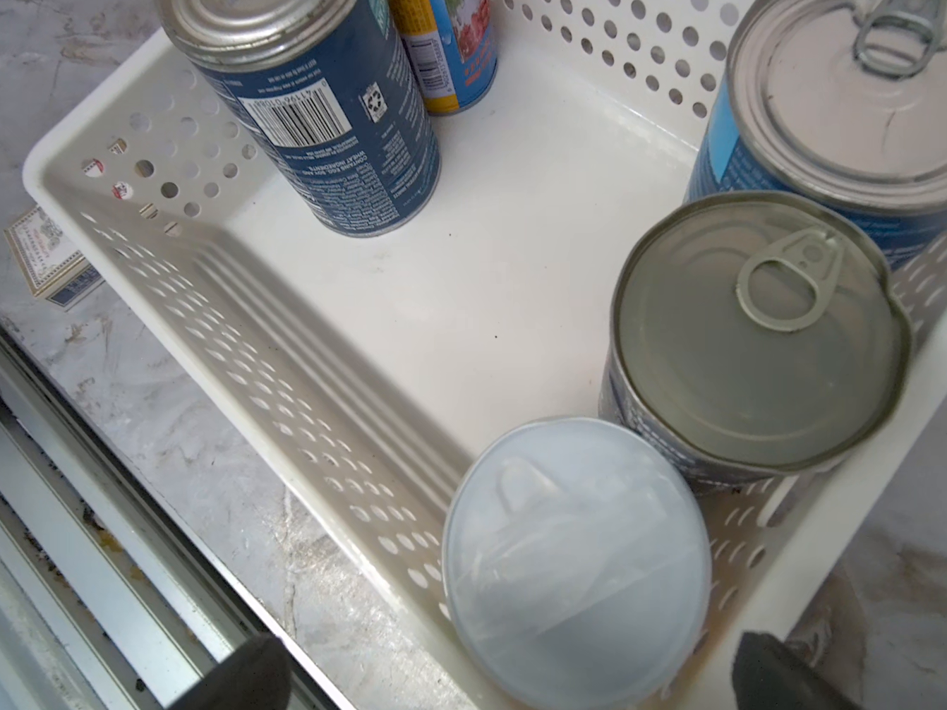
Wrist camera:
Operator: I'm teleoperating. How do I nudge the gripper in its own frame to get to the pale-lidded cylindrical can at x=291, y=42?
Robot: Left by 8.3cm, up by 11.6cm, forward by 14.5cm
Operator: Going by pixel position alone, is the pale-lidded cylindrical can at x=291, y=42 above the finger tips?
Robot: Yes
